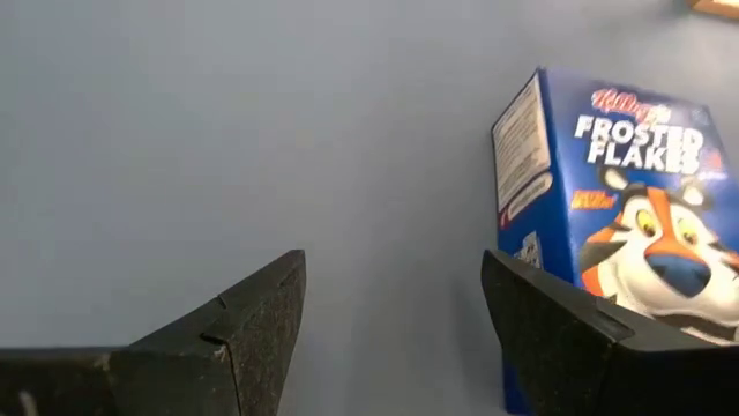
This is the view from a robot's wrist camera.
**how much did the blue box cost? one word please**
unknown

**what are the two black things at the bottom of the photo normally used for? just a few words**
gripping and picking things up

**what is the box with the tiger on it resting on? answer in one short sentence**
the box is on a plain grey surface.

**Say the depth of the blue box located at (606,231). Tell me briefly.**
Maybe 10.2 cm.

**Can you tell if the surface at (293,184) is more than 20 cm away from the camera? (Y/N)**
N

**Which has the larger distance to the camera, the surface at (366,277) or the surface at (341,28)? Answer in a sentence.**
The more distant is the surface at (341,28).

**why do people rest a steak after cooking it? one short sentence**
resting helps the meat hold on to its juices when you cut it.

